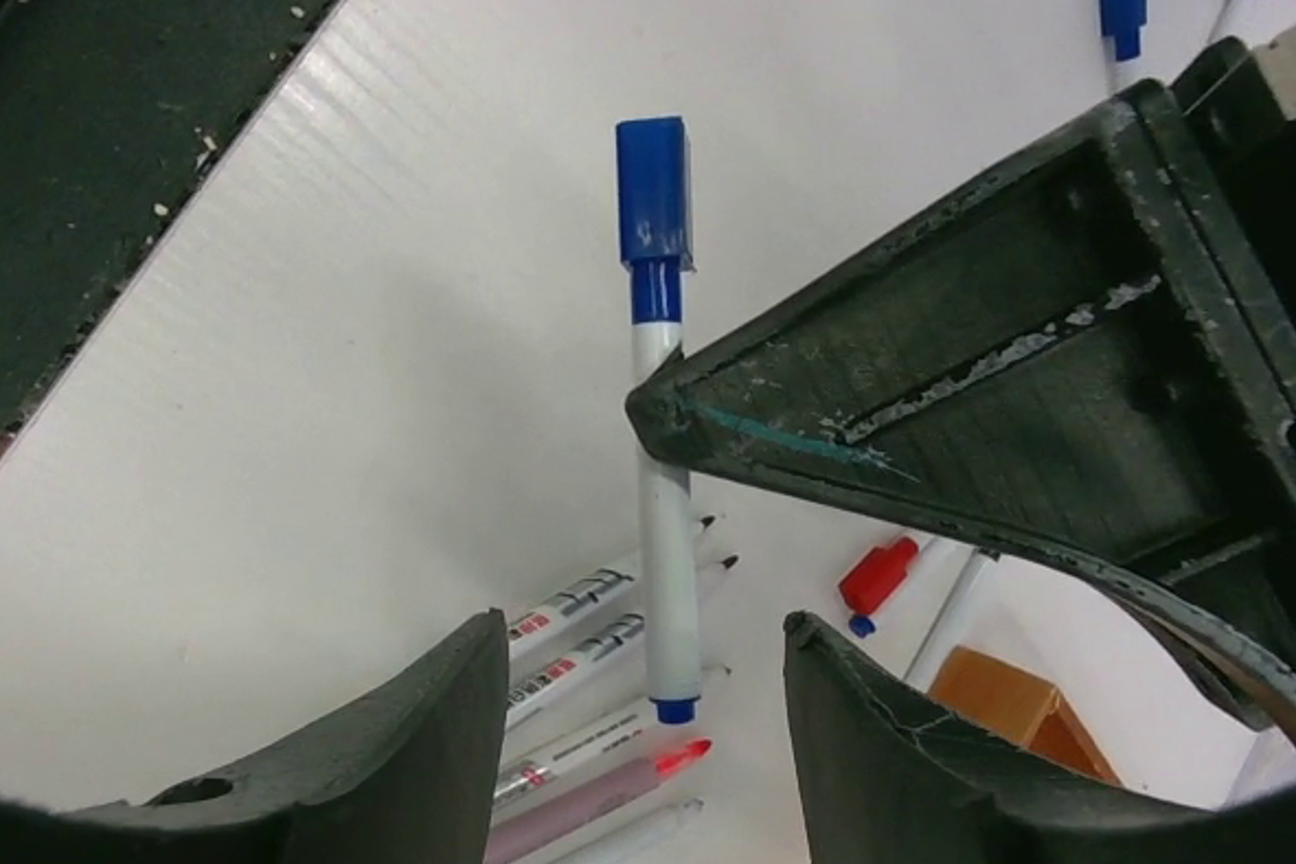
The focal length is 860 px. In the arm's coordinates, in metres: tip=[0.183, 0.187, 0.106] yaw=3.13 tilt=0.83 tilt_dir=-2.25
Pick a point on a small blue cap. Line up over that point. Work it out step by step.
Small blue cap: at (672, 711)
Where the gripper would land: (644, 625)
Error right in the picture ~ 0.003 m
Error up in the picture ~ -0.016 m
Picture right, in the arm's axes = (cos(yaw), sin(yaw)) = (cos(3.13), sin(3.13)) = (-1.000, 0.012)
Picture up, in the arm's axes = (-sin(yaw), cos(yaw)) = (-0.012, -1.000)
Move = error right * picture right + error up * picture up = 0.003 * (-1.000, 0.012) + (-0.016) * (-0.012, -1.000) = (-0.003, 0.016) m
Target = tip + move = (0.183, 0.187) + (-0.003, 0.016) = (0.180, 0.203) m
Length of the move = sqrt((-0.003)**2 + 0.016**2) = 0.016 m
Already lined up (within 0.02 m)? 0.016 < 0.02, so yes
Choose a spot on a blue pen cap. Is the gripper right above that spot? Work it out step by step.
Blue pen cap: at (652, 148)
Where the gripper would land: (644, 625)
Error right in the picture ~ 0.006 m
Error up in the picture ~ 0.078 m
Picture right, in the arm's axes = (cos(yaw), sin(yaw)) = (cos(3.13), sin(3.13)) = (-1.000, 0.012)
Picture up, in the arm's axes = (-sin(yaw), cos(yaw)) = (-0.012, -1.000)
Move = error right * picture right + error up * picture up = 0.006 * (-1.000, 0.012) + 0.078 * (-0.012, -1.000) = (-0.007, -0.078) m
Target = tip + move = (0.183, 0.187) + (-0.007, -0.078) = (0.176, 0.109) m
Length of the move = sqrt((-0.007)**2 + (-0.078)**2) = 0.078 m
Lined up (within 0.02 m)? 0.078 >= 0.02, so no
